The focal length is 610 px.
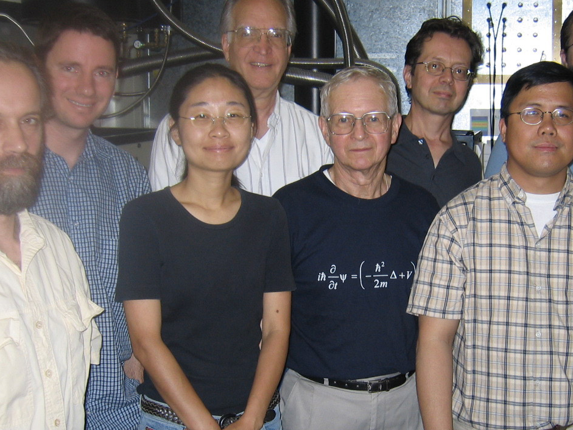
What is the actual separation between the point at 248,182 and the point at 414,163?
583 mm

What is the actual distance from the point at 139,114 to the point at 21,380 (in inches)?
80.8

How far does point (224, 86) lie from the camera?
1.60 metres

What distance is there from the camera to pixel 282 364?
1.57m

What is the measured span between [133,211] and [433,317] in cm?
78

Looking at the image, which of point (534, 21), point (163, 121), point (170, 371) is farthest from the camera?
point (534, 21)

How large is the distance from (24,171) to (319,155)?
1.10 meters

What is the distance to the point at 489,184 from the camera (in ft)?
5.11

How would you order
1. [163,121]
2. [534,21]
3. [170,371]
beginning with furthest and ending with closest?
[534,21], [163,121], [170,371]

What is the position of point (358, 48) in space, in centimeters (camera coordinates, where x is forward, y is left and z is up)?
(301, -36, 82)

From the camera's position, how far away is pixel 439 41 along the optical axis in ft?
7.03

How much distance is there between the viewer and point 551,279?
4.80 ft

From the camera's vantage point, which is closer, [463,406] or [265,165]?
[463,406]

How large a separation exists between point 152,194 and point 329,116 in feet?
1.74

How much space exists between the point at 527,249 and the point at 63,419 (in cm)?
112

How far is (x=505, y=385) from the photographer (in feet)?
4.83

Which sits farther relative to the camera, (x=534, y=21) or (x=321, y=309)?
(x=534, y=21)

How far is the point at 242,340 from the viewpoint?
5.07 feet

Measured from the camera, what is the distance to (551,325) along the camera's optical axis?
1458 mm

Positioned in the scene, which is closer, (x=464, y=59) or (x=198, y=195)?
(x=198, y=195)

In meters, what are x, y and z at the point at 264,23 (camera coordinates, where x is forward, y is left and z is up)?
(2.08, 0.07, 0.64)

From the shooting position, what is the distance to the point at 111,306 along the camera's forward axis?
1.74 metres

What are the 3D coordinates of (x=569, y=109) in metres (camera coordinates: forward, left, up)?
(1.48, -0.71, 0.27)
